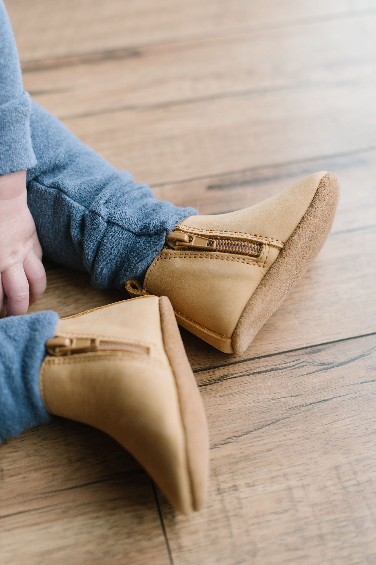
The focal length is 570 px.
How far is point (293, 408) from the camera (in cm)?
33.4
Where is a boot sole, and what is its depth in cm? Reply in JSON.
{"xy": [288, 263], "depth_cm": 32.9}
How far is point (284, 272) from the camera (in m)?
0.33
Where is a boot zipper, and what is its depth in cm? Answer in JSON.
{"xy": [89, 346], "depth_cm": 30.1}
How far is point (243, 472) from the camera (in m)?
0.32
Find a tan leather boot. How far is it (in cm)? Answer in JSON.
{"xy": [133, 391], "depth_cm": 29.0}
